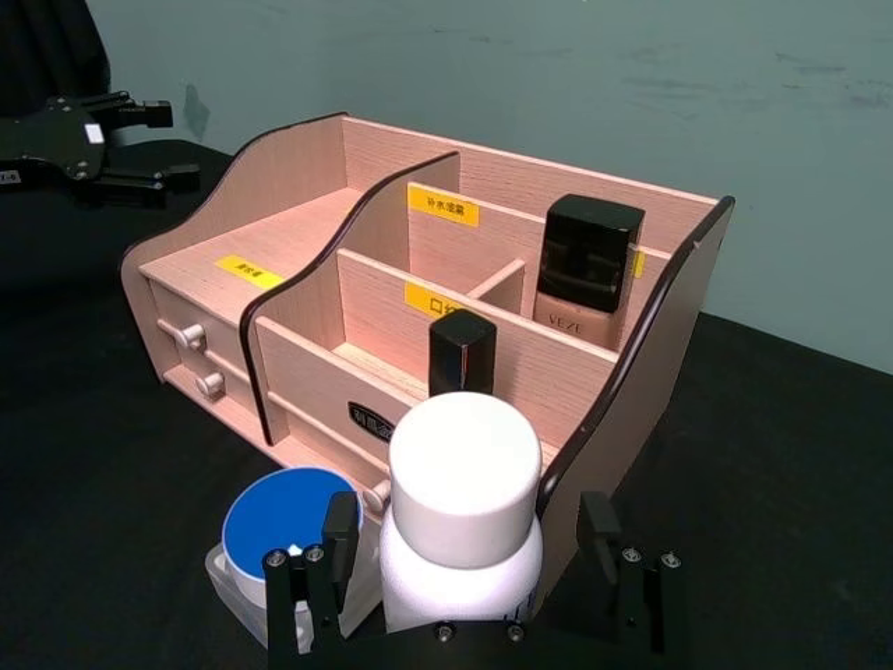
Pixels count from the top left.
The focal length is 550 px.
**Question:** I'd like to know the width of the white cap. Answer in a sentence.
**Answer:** I'd put it at 3.2 cm.

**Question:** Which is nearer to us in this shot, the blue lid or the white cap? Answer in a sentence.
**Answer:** The white cap is nearer.

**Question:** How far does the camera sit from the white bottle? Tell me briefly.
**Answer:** Roughly 11.7 cm.

